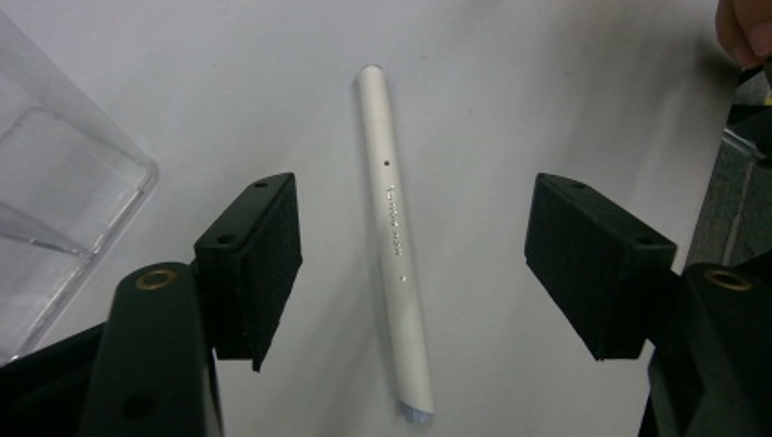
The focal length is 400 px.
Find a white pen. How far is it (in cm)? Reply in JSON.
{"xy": [394, 246], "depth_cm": 16.1}
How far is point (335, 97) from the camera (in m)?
0.18
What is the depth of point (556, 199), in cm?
7.9
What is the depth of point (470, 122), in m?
0.19
